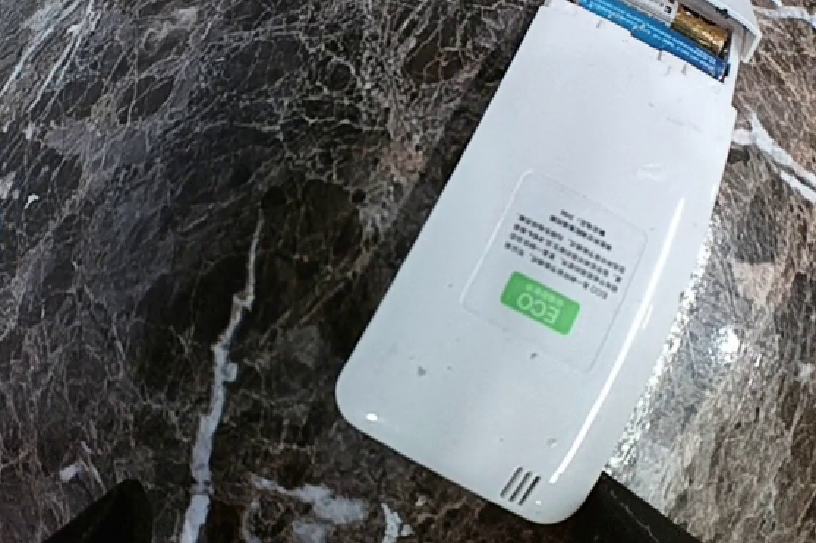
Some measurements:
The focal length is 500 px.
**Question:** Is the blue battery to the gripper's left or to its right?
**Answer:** right

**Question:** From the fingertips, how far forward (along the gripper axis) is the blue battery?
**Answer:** 50 millimetres

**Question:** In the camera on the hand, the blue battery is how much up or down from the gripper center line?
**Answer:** 95 millimetres up

